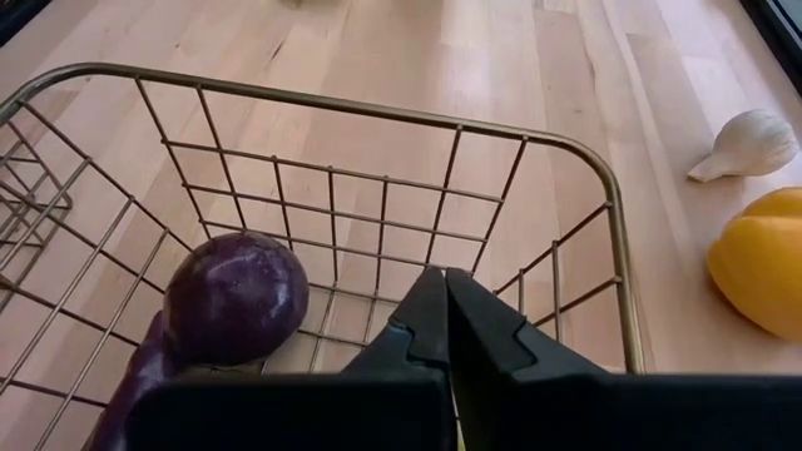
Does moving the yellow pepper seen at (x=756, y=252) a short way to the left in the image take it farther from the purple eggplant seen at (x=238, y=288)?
No.
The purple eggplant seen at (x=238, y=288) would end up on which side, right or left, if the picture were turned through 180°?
Right.
